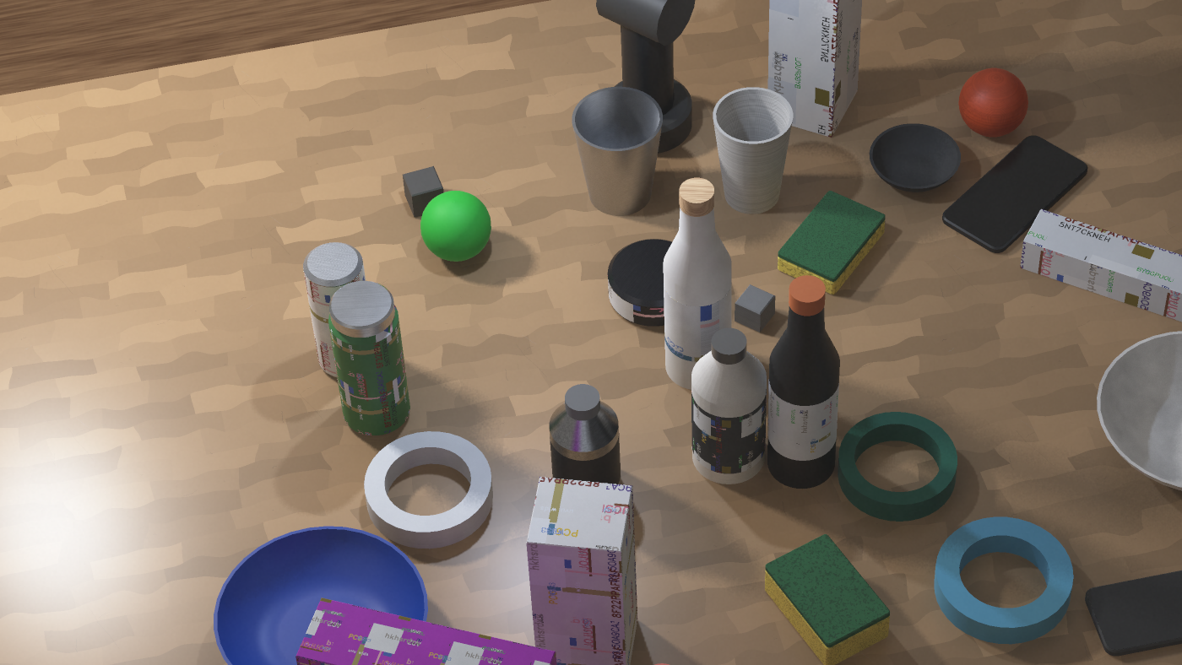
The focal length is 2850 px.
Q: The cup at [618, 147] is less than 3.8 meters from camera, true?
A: Yes.
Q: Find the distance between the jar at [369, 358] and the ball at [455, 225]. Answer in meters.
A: Around 0.22 meters.
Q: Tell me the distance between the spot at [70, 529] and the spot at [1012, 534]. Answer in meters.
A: Around 0.82 meters.
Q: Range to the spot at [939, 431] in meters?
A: Around 2.51 meters.
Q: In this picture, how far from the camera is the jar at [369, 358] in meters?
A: Around 2.47 meters.
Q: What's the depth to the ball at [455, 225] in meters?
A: Around 2.65 meters.
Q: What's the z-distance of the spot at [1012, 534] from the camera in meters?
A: Around 2.43 meters.
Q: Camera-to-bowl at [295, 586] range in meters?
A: Around 2.45 meters.
